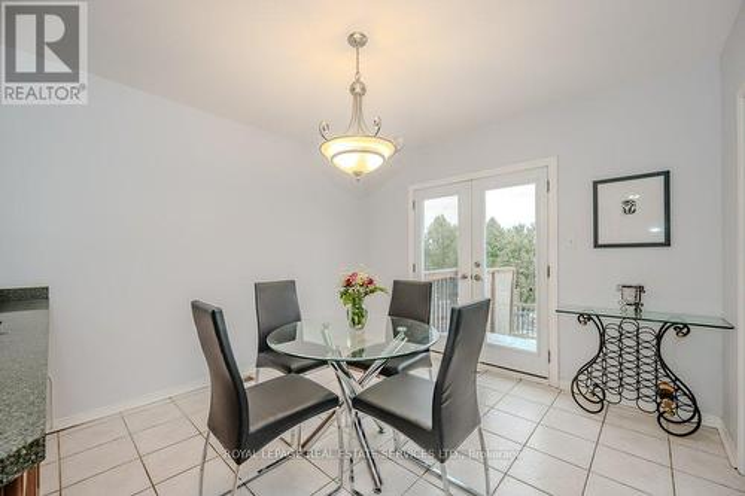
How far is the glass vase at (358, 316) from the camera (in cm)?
225.2
